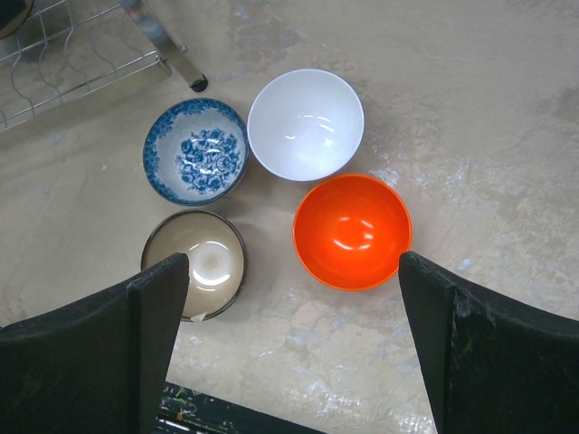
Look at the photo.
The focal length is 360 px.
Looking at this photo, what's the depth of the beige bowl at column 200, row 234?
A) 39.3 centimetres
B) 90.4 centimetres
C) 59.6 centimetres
A)
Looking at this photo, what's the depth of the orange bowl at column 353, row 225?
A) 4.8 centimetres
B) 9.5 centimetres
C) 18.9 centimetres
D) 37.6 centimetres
D)
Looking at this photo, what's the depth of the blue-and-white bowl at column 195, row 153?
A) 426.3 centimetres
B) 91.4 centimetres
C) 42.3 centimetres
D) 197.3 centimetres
C)
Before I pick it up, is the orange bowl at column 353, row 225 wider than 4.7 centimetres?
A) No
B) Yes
B)
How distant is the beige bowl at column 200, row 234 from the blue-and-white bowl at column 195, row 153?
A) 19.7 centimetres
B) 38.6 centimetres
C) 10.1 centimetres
C)
